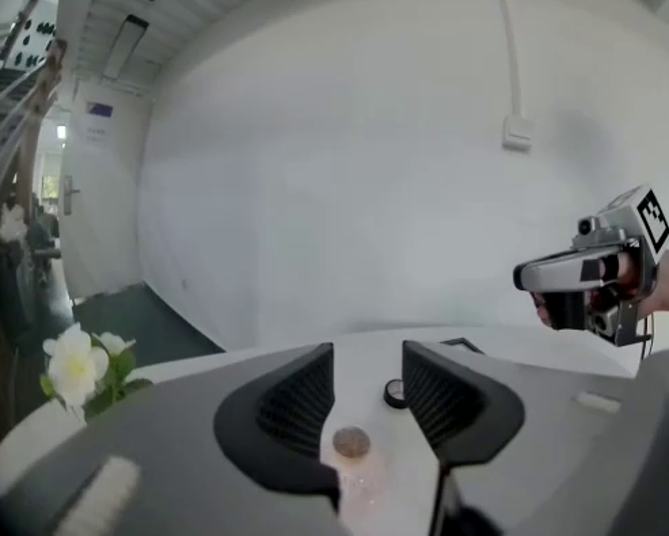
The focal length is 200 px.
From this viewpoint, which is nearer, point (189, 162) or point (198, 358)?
point (198, 358)

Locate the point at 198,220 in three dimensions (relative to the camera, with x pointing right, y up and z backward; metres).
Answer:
(-0.848, 0.272, -1.170)

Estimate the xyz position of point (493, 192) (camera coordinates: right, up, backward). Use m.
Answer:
(0.463, 0.221, -0.463)

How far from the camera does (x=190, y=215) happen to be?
1217 mm

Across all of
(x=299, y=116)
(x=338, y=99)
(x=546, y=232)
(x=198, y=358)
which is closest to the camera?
(x=198, y=358)

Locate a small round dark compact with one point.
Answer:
[396, 395]

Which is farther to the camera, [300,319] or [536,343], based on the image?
[300,319]

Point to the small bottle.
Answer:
(354, 468)

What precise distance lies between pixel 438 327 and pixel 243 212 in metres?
0.958

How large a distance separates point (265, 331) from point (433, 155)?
3.512ft

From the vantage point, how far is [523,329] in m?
0.470

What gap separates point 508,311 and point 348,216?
630mm

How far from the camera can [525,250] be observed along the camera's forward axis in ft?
1.469

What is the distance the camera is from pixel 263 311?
3.302ft

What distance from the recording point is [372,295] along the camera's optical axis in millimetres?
716

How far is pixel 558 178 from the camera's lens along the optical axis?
35.0cm

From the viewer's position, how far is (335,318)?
81.0cm

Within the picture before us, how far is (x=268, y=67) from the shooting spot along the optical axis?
0.761m

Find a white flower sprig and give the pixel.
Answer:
(78, 371)

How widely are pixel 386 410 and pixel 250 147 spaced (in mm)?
1104
